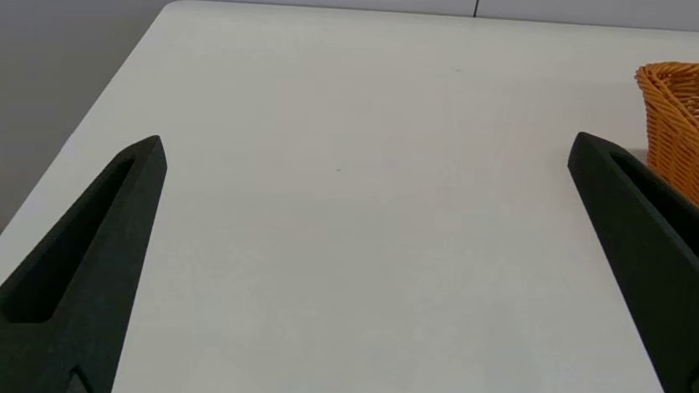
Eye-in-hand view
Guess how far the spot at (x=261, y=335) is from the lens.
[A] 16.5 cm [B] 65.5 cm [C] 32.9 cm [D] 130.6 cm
[C]
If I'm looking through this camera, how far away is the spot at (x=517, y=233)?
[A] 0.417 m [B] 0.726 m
[A]
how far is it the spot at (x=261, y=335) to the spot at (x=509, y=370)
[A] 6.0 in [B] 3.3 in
[A]
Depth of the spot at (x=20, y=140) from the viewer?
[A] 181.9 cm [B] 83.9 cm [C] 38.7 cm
[B]
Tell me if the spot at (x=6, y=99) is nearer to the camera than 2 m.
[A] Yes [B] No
[A]
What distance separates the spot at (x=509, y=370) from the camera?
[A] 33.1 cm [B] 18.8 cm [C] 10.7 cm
[A]
